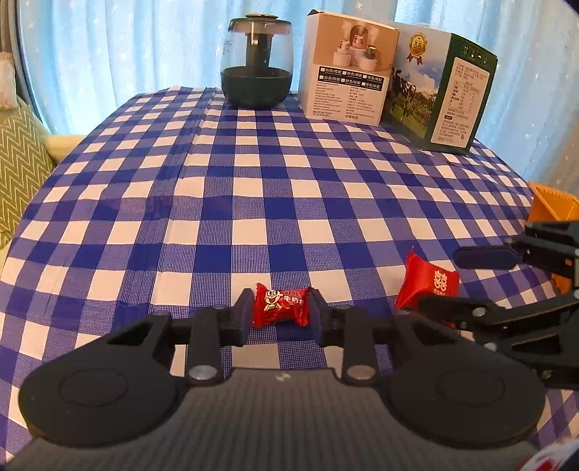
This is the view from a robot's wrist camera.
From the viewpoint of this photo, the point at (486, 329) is 10.1 cm away.
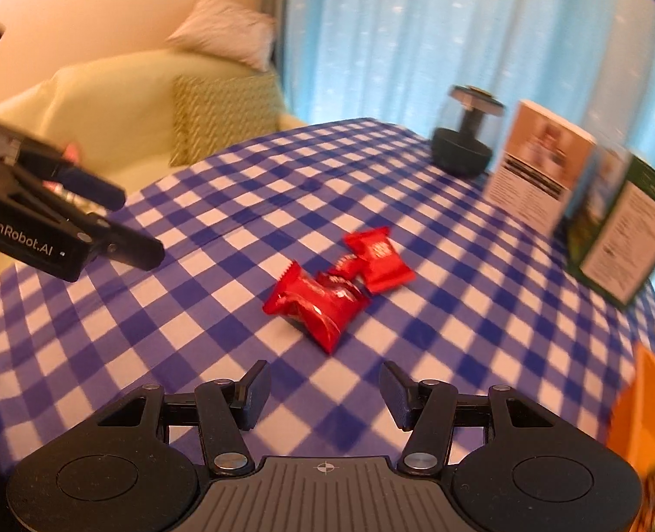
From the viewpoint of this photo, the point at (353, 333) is 25.3 cm away.
